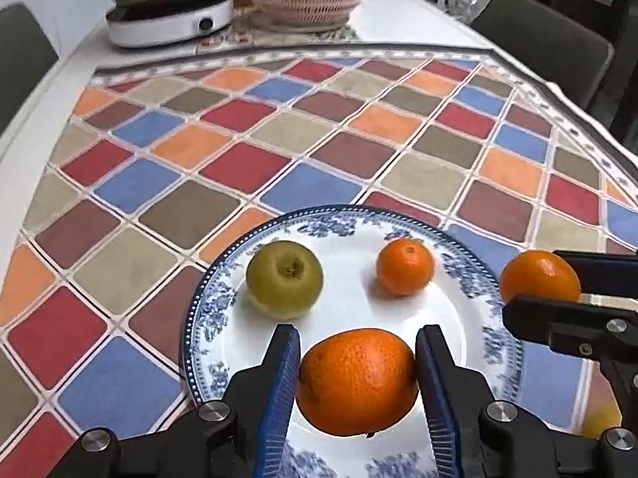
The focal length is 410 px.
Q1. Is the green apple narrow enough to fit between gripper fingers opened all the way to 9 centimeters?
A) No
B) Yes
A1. B

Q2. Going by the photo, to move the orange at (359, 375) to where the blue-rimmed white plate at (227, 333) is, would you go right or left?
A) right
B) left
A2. B

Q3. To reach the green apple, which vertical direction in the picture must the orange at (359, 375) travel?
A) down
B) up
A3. B

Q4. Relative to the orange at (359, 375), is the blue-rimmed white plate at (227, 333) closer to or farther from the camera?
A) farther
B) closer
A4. A

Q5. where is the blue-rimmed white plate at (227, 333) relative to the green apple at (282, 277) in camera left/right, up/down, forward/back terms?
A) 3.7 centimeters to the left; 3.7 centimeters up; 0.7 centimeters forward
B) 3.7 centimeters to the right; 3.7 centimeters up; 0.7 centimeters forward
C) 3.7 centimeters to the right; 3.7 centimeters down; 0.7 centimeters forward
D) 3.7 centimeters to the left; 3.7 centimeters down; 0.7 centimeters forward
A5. D

